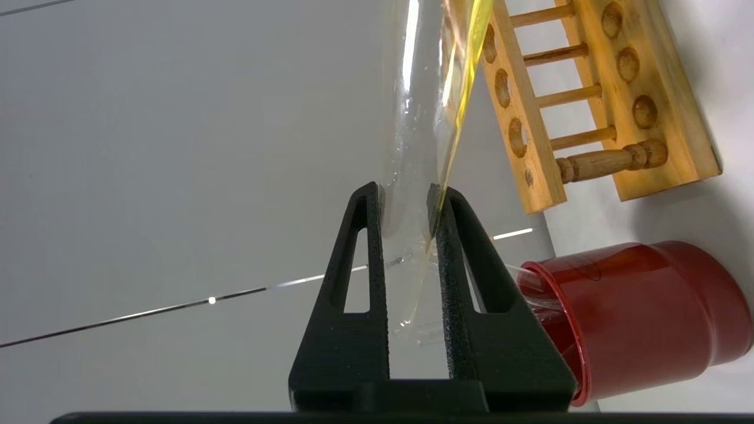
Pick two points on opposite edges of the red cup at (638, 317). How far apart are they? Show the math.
Real size ≈ 7.5 cm
Edge pixels: (621, 245), (655, 386)
Size in the image = √((655 - 621)² + (386 - 245)²) = 145 px
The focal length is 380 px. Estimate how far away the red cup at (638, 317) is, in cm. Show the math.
Distance from the camera = focal length · real size / size in the image = 380 · 7.5 / 145 = 19.7 cm
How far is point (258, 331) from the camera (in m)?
0.408
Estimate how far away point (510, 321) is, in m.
0.078
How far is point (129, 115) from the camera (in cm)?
43.9
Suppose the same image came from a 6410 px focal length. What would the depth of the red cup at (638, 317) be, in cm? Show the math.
Distance from the camera = focal length · real size / size in the image = 6410 · 7.5 / 145 = 331.6 cm
